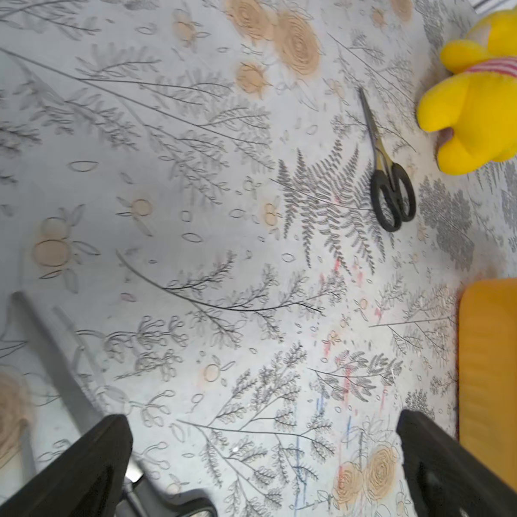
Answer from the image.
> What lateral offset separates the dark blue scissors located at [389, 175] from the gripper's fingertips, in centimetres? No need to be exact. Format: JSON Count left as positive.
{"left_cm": -12}
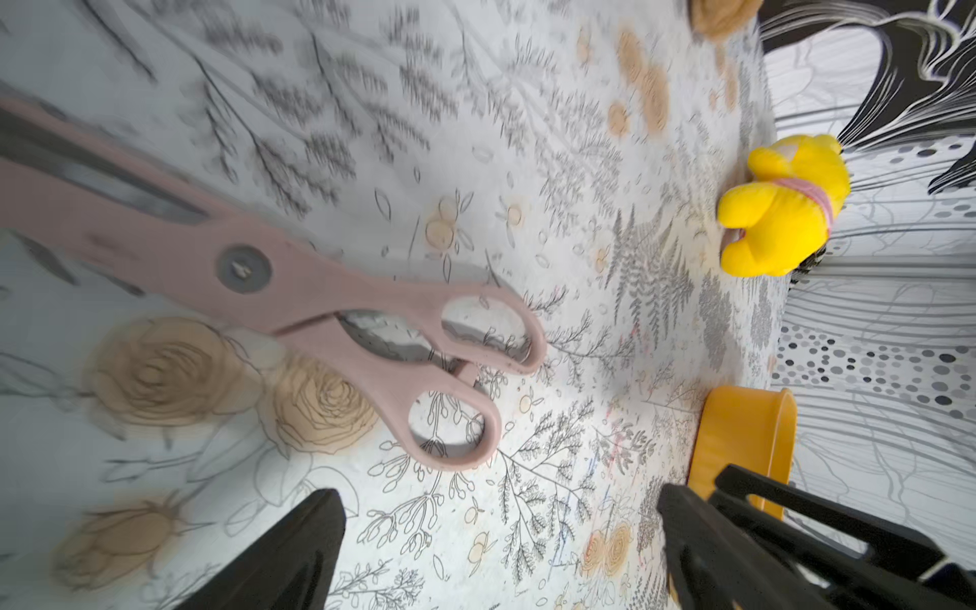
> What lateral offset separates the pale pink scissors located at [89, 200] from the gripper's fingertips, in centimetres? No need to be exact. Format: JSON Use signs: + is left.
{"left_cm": 9}
